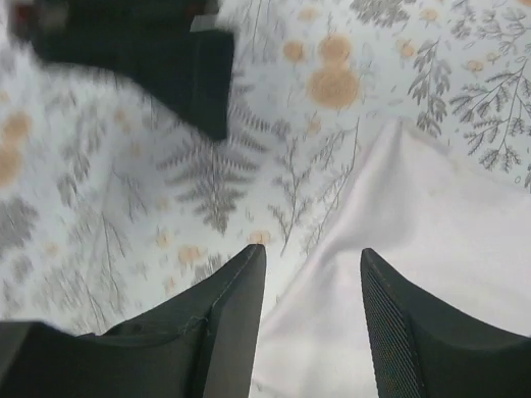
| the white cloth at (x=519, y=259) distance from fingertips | 190 mm. |
